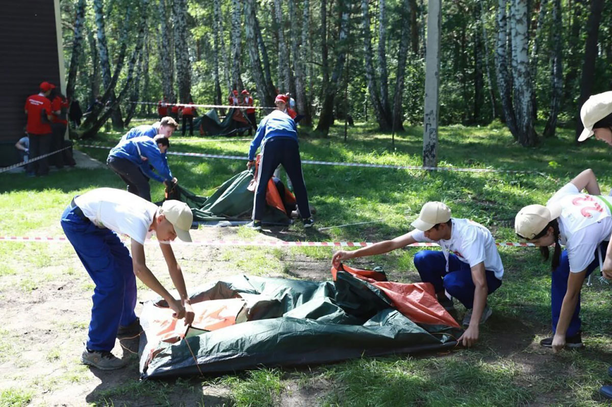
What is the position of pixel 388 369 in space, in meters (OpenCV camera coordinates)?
(0.52, 1.04, 3.61)

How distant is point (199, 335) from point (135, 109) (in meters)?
33.6

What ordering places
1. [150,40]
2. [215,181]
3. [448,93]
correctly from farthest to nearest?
[150,40], [448,93], [215,181]

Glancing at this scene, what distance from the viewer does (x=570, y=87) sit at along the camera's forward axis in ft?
67.4

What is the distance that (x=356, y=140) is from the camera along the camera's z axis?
1551 cm

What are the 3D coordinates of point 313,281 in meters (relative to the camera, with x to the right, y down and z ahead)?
(0.07, 0.65, 4.78)

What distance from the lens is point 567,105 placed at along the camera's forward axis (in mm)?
20484

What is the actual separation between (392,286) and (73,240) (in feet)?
7.45

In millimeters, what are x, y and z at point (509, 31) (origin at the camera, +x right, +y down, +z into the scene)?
(6388, -5418, 18109)

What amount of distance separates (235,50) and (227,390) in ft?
53.4

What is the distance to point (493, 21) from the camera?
23.5m

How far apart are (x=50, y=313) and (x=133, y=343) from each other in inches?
39.9

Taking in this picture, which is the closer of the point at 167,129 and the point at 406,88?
the point at 167,129

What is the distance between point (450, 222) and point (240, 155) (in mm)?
9008

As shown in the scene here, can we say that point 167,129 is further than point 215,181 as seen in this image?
No

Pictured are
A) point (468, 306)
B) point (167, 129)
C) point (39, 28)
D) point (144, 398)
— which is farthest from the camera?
point (39, 28)

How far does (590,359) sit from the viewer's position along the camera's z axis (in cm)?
372

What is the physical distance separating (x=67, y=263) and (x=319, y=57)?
882 inches

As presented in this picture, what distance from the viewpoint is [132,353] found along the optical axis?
403cm

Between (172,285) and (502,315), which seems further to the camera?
(172,285)

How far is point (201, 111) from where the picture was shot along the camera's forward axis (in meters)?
36.8

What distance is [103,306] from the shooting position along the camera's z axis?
3.77 meters

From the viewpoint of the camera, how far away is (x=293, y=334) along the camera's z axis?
12.0 ft
